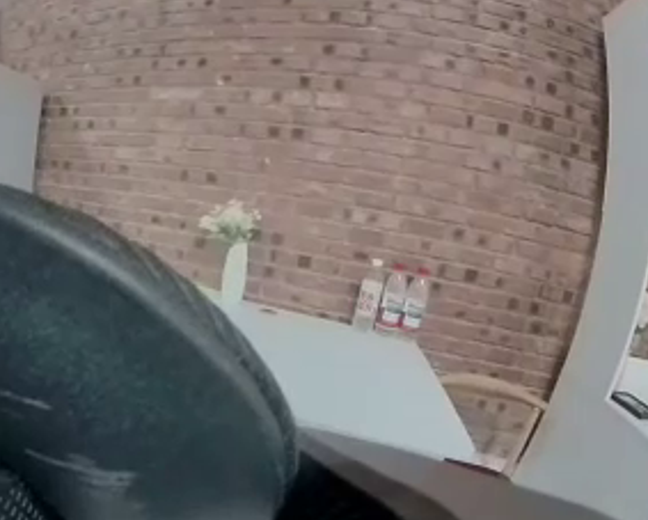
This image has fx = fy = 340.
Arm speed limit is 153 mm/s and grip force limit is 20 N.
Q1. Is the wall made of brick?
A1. Yes, it is.

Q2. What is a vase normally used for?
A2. It is used to hold and display flowers.

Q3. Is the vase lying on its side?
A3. No, it's upright.

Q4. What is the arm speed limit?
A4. 153 mm/s

Q5. Depth to point (170, 156), please. Roughly is fine.
A5. 115 cm

